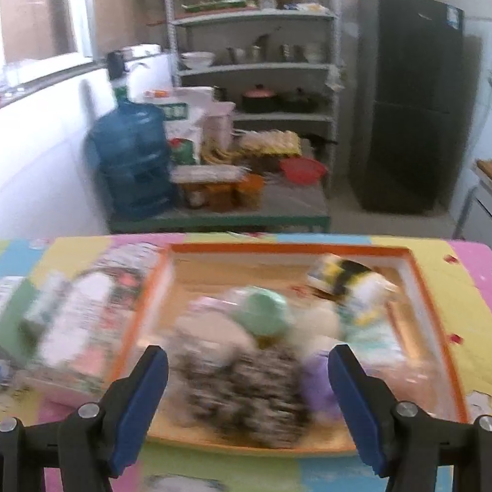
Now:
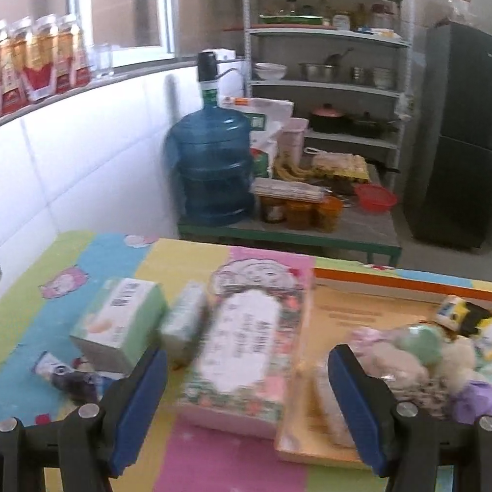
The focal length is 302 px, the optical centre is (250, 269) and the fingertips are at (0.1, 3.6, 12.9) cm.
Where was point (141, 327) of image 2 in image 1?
[12, 316]
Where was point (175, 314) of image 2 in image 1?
[36, 302]
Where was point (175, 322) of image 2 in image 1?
[35, 308]
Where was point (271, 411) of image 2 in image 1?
[83, 383]
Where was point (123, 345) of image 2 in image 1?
out of view
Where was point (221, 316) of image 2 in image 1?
[66, 299]
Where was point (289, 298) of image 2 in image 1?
[124, 276]
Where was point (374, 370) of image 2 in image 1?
[177, 341]
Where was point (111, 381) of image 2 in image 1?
[0, 368]
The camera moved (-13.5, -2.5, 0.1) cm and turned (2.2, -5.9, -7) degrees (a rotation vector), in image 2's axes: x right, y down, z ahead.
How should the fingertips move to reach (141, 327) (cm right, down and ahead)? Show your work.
Same point in image 1: (12, 316)
Lens distortion: too large to triangulate
Depth by eye ≈ 27.8 cm
Right of the camera ≈ -10.6 cm
Down from the camera ≈ 5.7 cm
From the fingertips = (right, down, depth) - fingertips = (-10.6, 5.7, 27.8) - (0.1, 3.6, 12.9) = (-10.7, 2.1, 14.9) cm
Between the fingers? no
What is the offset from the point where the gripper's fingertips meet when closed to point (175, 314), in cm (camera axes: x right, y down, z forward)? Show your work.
Same point in image 1: (36, 302)
Lens distortion: too large to triangulate
Depth by eye ≈ 28.5 cm
Right of the camera ≈ -7.3 cm
Down from the camera ≈ 4.5 cm
From the fingertips = (right, down, depth) - fingertips = (-7.3, 4.5, 28.5) - (0.1, 3.6, 12.9) = (-7.4, 0.9, 15.6) cm
Between the fingers? no
